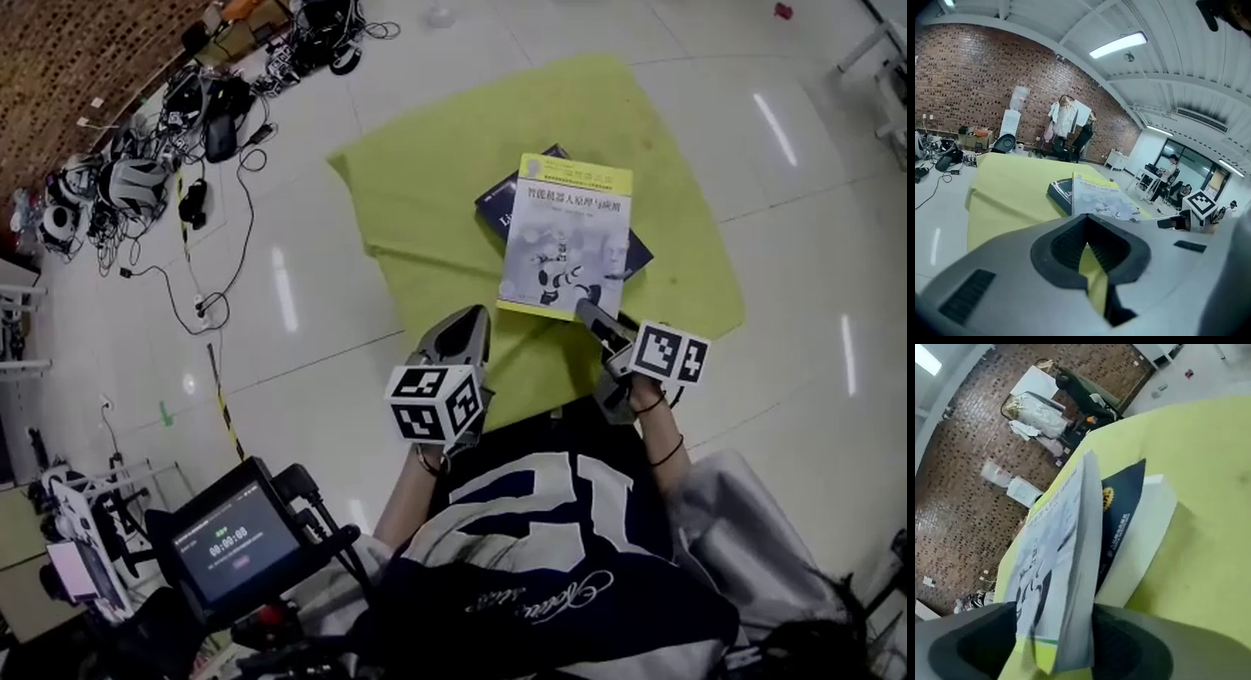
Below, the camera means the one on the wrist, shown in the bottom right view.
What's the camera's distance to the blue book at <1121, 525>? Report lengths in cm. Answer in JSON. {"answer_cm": 12.4}
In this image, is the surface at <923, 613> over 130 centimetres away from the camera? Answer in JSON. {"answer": true}
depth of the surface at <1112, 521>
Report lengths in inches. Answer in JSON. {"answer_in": 5.3}
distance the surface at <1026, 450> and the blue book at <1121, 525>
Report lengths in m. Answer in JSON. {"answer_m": 2.540}
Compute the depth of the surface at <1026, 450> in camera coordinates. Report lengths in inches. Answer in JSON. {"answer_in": 88.9}
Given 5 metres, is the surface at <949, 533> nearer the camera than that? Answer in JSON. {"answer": true}
